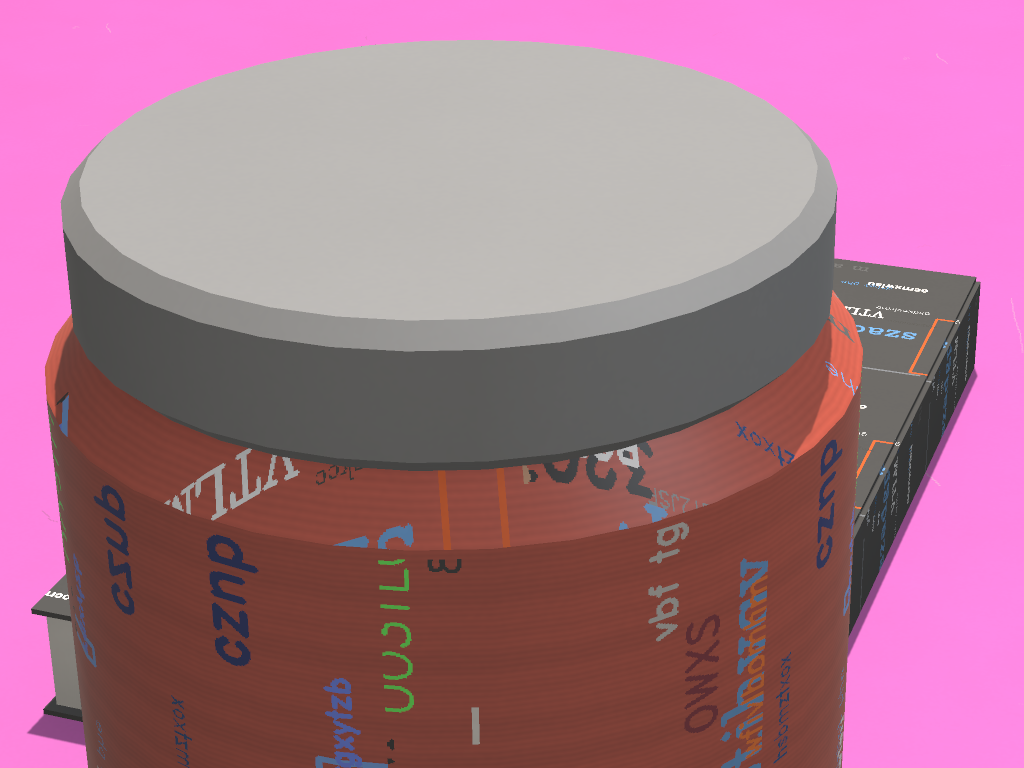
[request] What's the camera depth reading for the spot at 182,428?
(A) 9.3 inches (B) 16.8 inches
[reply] A
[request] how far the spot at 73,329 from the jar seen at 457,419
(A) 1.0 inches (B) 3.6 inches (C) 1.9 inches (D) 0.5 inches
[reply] C
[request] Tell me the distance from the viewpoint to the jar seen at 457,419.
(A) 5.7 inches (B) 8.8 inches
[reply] B
